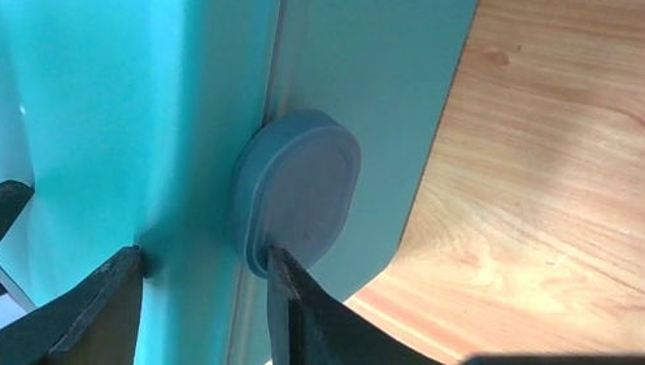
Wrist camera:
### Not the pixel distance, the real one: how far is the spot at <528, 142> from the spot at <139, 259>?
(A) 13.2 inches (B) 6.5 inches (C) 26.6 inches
B

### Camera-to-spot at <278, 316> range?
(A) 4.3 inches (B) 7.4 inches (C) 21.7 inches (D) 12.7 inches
A

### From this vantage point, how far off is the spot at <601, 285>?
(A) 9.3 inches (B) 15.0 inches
A

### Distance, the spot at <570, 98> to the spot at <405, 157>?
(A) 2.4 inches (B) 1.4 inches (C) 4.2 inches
A

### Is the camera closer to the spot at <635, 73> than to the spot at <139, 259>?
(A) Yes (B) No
B

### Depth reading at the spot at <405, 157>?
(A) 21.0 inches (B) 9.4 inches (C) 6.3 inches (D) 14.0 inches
B

